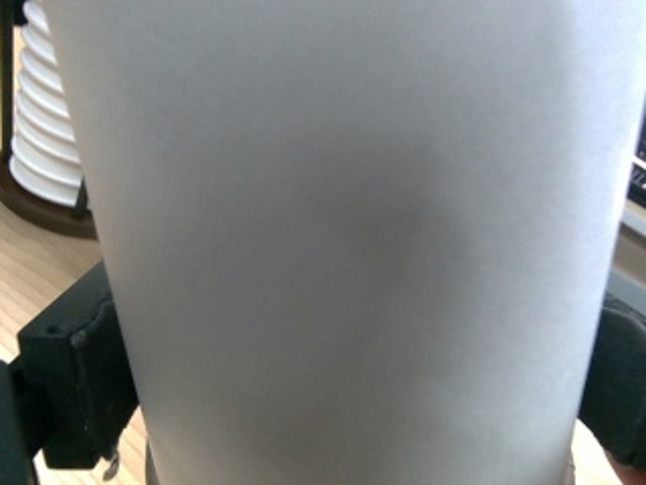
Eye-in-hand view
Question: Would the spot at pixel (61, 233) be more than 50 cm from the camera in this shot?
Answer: no

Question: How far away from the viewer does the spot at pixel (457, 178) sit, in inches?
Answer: about 1.8 in

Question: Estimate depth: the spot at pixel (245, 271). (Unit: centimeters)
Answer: about 4.9 cm

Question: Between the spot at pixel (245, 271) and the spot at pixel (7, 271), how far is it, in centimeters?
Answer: about 24.0 cm

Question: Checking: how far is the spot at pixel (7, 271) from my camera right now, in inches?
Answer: about 9.0 in

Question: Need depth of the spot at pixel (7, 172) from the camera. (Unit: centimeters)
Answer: about 26.8 cm

